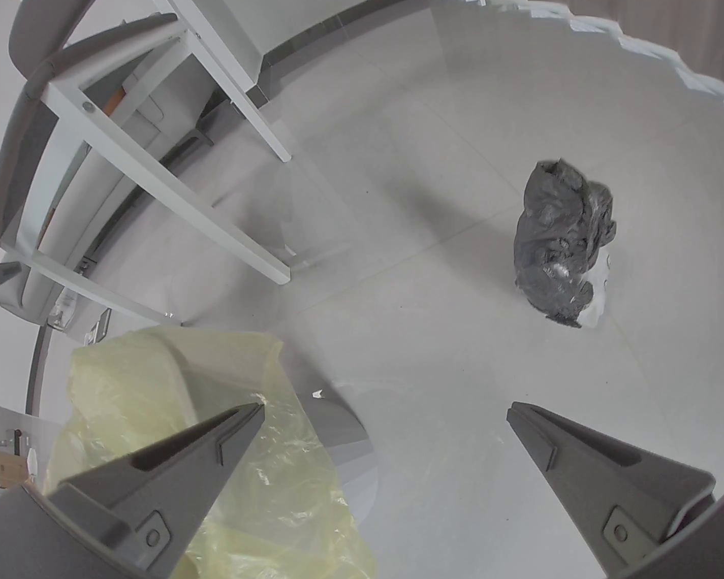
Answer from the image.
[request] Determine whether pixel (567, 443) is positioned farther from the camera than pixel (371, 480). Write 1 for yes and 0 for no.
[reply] 0
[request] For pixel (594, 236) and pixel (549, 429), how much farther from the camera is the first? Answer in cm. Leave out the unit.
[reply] 7.8
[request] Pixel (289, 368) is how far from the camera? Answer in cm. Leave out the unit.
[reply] 40.4
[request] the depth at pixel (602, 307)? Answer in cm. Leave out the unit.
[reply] 21.3
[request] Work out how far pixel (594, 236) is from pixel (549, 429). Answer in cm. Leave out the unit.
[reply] 15.2
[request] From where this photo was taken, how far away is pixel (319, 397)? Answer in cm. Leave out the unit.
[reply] 35.8
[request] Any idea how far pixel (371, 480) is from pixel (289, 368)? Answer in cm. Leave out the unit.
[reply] 20.7
